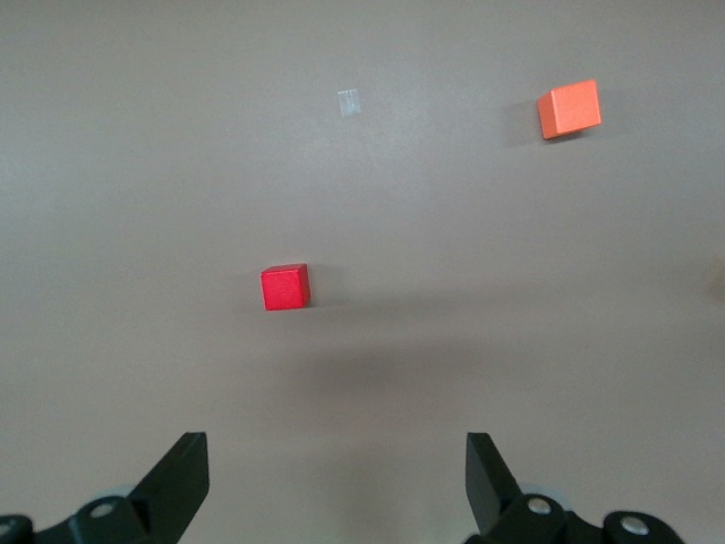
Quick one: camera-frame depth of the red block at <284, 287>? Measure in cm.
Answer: 52.6 cm.
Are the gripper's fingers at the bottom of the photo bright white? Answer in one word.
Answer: No, black.
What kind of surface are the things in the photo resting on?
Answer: They are resting on a plain, smooth grey surface.
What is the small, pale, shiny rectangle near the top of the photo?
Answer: It looks like a small piece of clear or whitish tape stuck to the surface.
